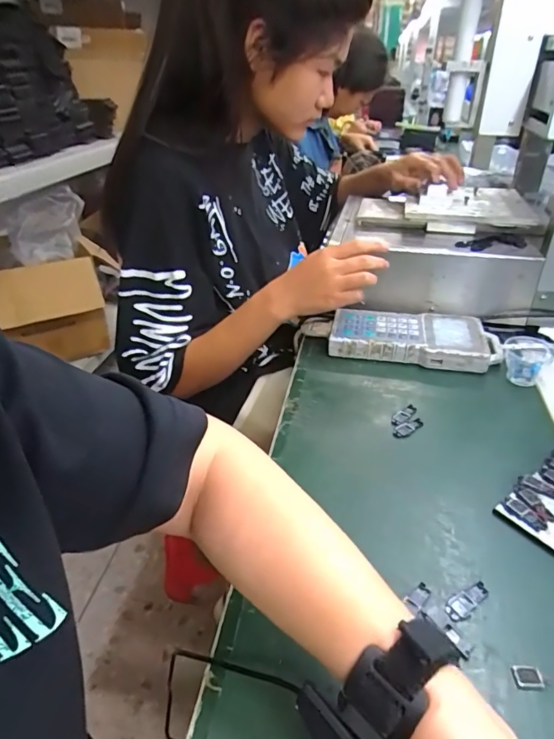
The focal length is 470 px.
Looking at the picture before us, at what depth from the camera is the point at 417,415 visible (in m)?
0.529

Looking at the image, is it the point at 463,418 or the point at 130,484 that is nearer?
the point at 130,484

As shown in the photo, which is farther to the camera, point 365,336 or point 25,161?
point 25,161

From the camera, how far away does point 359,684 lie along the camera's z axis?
22.6 cm

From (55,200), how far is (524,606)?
1.506m

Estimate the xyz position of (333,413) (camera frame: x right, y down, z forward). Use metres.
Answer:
(0.066, 0.051, 0.543)

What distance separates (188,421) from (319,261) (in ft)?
1.203

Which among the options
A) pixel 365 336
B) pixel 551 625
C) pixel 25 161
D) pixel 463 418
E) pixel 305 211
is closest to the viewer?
pixel 551 625

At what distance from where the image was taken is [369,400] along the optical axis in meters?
0.556

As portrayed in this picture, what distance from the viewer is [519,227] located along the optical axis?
25.73 inches

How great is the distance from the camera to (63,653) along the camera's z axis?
0.260 metres

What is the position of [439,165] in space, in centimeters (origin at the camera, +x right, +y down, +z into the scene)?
(25.2, -31.6, 73.1)

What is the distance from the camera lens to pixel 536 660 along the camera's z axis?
1.015 feet

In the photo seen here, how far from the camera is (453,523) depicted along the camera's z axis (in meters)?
0.404

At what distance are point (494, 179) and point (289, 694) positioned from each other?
929mm

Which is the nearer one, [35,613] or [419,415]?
[35,613]

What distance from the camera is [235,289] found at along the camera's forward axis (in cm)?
76.7

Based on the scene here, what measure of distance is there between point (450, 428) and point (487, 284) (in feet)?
0.834

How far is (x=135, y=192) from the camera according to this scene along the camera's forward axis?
61.5 cm

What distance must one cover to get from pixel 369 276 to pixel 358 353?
0.100m

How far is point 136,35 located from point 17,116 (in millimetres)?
603

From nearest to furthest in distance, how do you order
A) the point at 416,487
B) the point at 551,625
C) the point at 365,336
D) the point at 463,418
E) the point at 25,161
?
1. the point at 551,625
2. the point at 416,487
3. the point at 463,418
4. the point at 365,336
5. the point at 25,161

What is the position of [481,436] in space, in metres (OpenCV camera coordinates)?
(0.214, 0.070, 0.489)
